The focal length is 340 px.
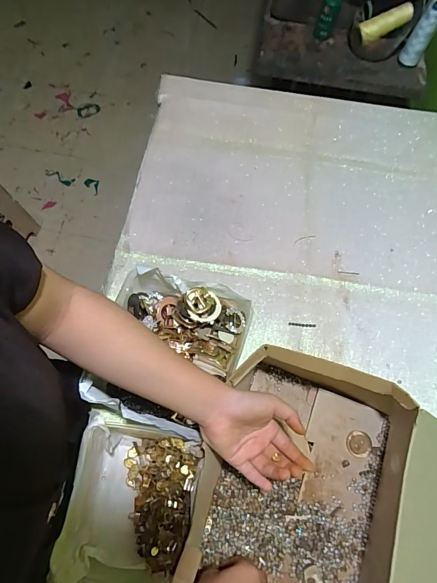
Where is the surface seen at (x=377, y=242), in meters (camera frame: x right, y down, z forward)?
(0.278, -0.084, 0.619)

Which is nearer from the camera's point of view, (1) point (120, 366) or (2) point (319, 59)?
(1) point (120, 366)

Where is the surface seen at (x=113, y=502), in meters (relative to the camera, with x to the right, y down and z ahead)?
(-0.140, 0.281, 0.440)

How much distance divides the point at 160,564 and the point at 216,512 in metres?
0.087

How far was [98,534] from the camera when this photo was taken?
41.6cm

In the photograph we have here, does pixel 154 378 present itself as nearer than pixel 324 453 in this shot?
Yes

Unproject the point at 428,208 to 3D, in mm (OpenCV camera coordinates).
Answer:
(377, -147, 643)

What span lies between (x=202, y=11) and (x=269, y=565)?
244.4 cm

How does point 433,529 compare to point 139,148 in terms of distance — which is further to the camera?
point 139,148

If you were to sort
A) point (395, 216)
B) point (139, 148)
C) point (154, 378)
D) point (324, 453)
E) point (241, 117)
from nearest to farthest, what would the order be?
point (154, 378) → point (324, 453) → point (395, 216) → point (241, 117) → point (139, 148)

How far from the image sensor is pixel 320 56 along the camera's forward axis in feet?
2.523

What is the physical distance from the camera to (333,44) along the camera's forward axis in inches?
30.99

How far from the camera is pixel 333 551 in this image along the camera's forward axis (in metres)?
0.421

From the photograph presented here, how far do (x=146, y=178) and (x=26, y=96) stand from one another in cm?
147.3

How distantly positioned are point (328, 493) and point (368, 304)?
0.958ft

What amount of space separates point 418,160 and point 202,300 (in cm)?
51.5

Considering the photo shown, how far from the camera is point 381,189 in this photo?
65.9 cm

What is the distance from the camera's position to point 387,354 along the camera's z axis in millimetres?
543

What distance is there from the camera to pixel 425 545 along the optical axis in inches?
18.75

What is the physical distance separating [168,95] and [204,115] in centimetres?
8.9

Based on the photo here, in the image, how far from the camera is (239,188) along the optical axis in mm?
649

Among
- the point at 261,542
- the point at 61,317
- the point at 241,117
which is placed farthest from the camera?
the point at 241,117

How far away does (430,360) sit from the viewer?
1.769 ft
